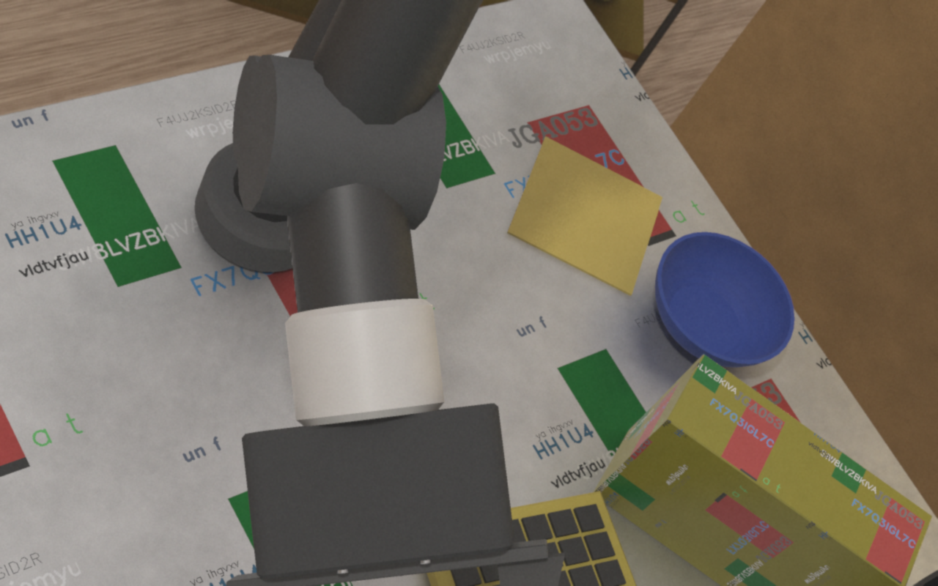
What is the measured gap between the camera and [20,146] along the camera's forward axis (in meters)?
0.99

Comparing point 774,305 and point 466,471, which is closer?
point 466,471

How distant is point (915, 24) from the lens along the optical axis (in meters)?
1.38

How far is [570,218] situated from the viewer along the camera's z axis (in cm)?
111.8

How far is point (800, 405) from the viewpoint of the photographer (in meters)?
1.11

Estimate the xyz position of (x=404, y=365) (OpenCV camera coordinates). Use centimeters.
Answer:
(-2.6, 2.9, 62.2)

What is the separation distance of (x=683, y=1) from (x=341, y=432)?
1769 millimetres

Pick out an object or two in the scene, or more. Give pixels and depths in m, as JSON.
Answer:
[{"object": "bowl", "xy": [723, 300], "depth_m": 1.127}, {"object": "box", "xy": [758, 492], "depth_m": 0.922}]

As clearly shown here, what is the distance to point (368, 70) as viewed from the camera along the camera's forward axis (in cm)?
61.7

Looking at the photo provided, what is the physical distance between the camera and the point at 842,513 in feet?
3.04

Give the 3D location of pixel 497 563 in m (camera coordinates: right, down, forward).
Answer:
(0.012, 0.110, 0.630)

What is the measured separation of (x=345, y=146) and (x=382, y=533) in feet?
0.51

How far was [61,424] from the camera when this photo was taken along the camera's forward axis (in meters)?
0.90

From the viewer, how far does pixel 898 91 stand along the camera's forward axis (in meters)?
1.42

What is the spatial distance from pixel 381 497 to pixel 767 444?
379 millimetres

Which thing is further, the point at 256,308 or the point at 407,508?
the point at 256,308

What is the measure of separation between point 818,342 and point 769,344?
1.695 feet

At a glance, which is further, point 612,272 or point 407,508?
point 612,272
